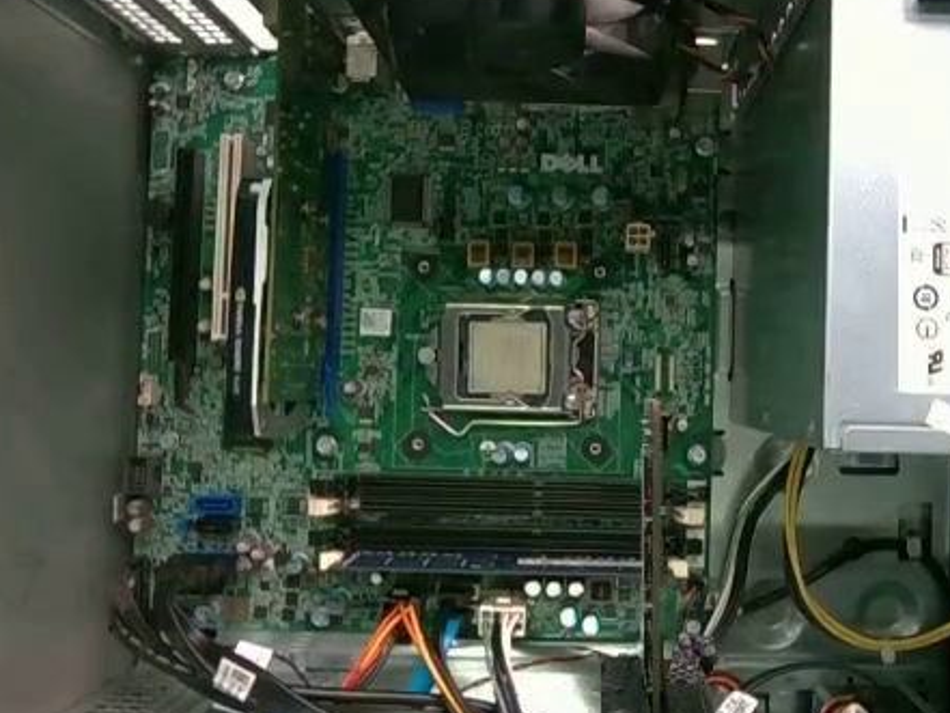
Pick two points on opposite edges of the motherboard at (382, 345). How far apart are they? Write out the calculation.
Real size ≈ 24.1 cm
Opposite edges: (145, 327), (712, 372)
Size in pixels = √((712 - 145)² + (372 - 327)²) = 569 px
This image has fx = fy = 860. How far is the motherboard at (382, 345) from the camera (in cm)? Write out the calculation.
Distance = focal length · real size / size in pixels = 860 · 24.1 / 569 = 36.4 cm
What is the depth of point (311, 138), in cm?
32.2
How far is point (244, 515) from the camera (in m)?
0.357
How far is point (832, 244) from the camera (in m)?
0.224
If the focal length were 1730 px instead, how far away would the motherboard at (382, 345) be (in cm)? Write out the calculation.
Distance = focal length · real size / size in pixels = 1730 · 24.1 / 569 = 73.3 cm
